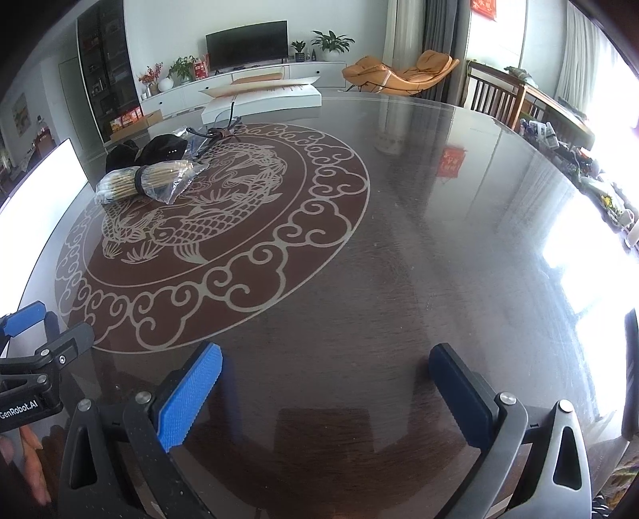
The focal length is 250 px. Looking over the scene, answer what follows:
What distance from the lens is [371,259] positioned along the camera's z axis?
150 millimetres

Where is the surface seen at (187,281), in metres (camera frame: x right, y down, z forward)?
(-0.086, 0.004, 0.141)

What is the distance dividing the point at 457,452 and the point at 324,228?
15.8 centimetres

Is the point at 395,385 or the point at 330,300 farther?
the point at 330,300

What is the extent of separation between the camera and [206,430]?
9.1 cm

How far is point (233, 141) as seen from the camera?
0.266 meters

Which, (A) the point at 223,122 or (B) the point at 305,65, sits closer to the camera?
(A) the point at 223,122

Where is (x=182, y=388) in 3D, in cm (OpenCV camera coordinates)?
(-5.1, 4.1, 7.2)

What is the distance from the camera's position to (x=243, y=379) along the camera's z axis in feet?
0.352

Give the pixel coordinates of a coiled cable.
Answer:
(217, 132)

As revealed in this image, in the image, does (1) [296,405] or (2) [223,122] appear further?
(2) [223,122]

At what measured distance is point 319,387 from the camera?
0.349 ft

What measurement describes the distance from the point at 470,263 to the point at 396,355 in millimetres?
89

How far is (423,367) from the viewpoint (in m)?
0.110

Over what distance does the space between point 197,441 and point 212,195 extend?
188 millimetres

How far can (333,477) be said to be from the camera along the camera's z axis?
80mm

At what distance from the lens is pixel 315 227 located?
16.7 centimetres

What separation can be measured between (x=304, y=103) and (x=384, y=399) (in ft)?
1.391
